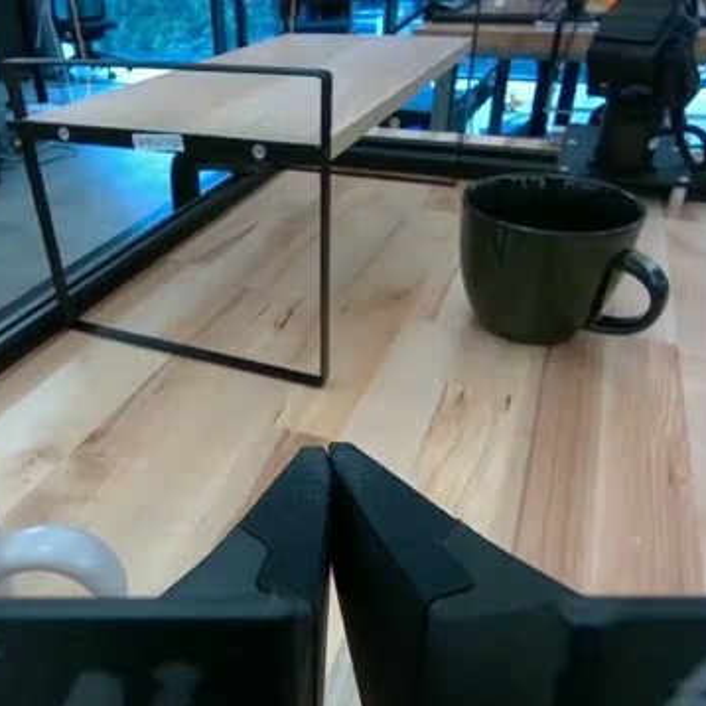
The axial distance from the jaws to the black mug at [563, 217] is 361 millimetres.
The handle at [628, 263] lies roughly 353 millimetres from the fingertips.
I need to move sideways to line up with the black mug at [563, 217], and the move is 199 millimetres to the right.
